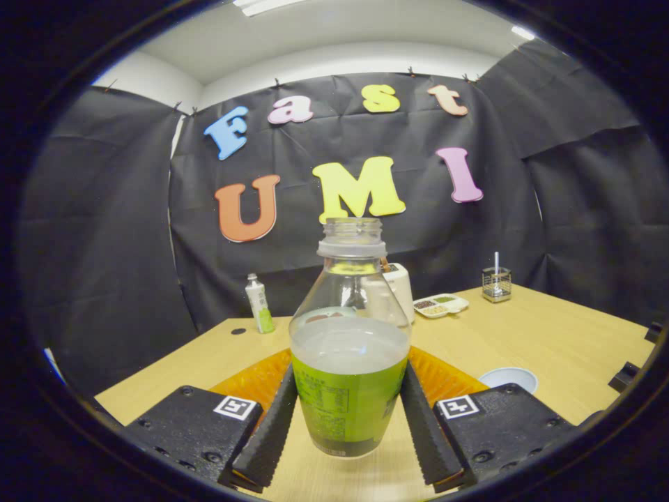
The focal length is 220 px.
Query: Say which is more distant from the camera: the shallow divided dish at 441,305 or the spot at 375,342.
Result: The shallow divided dish at 441,305.
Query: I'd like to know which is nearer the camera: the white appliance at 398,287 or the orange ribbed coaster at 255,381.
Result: The orange ribbed coaster.
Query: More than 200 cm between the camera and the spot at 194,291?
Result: No.
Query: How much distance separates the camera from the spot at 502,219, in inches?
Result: 30.8 in.
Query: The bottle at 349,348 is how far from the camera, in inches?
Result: 3.5 in.
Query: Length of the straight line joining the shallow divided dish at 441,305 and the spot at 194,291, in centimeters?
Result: 103.8 cm.
